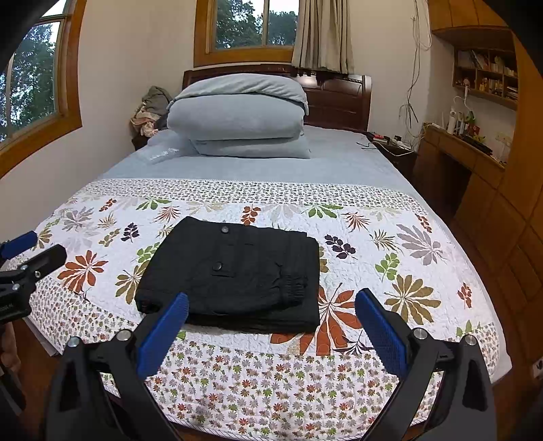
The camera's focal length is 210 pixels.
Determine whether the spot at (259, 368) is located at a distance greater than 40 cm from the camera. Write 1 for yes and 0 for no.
0
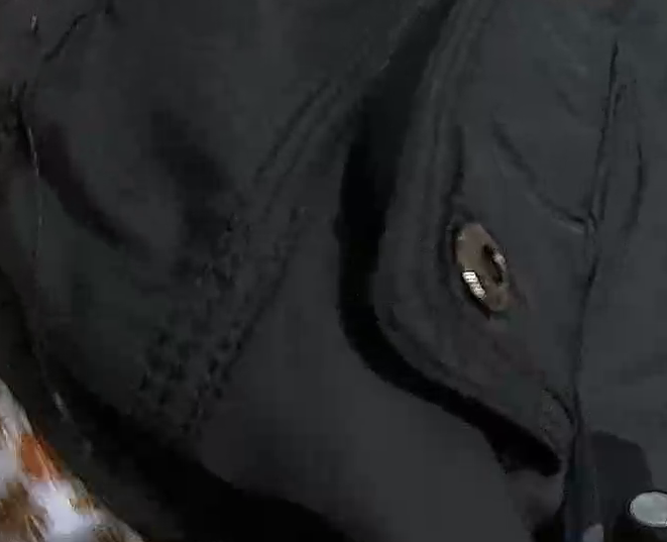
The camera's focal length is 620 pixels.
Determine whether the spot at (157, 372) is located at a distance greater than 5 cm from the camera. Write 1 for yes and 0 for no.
1
